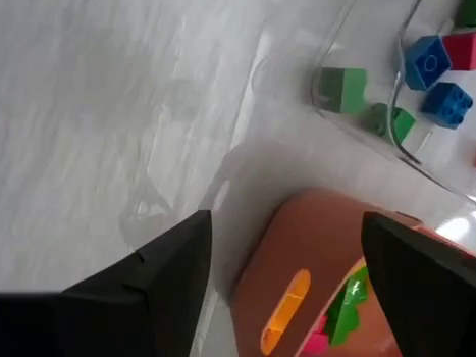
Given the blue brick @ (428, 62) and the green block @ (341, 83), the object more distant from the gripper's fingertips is the blue brick.
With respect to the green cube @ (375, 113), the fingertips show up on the left side of the frame.
